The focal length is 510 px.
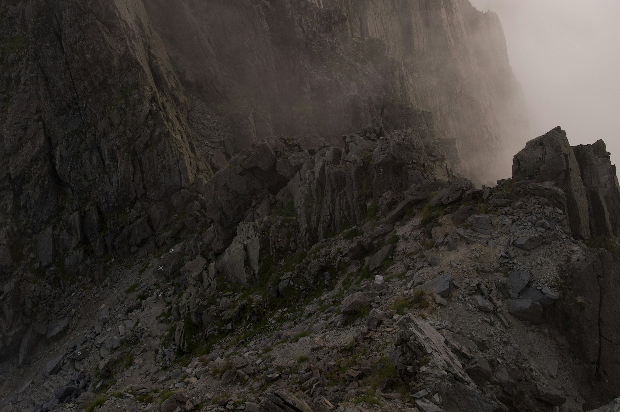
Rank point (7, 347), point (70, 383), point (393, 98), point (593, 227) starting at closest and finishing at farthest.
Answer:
point (593, 227) → point (70, 383) → point (7, 347) → point (393, 98)

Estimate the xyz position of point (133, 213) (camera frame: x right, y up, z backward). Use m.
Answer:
(-14.93, -0.44, -43.02)

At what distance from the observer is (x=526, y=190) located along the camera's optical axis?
22.4 m

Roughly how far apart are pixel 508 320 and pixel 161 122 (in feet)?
113

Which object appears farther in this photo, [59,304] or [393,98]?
[393,98]

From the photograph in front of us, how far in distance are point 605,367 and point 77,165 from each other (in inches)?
1638

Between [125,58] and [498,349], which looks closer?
[498,349]

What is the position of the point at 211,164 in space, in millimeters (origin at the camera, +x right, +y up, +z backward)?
(-9191, 4030, -47017)

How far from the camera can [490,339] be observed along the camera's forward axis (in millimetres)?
17315

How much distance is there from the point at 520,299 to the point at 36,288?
3801cm

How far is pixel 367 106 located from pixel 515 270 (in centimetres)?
4319

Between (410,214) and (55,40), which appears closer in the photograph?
(410,214)

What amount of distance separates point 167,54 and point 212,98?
6.27m

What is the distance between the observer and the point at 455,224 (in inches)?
885

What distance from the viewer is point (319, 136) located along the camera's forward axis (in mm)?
49876

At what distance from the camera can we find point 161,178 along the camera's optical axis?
43.1 metres

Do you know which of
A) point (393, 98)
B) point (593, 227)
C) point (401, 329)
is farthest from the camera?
point (393, 98)

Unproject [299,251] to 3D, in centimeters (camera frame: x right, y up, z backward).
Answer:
(-56, -233, -2829)

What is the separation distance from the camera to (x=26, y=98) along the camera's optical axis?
45.2m

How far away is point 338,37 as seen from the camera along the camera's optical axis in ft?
208

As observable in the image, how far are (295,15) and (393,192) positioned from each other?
38.6 meters

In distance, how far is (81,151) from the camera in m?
44.6

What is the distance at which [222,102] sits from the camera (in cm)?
5146
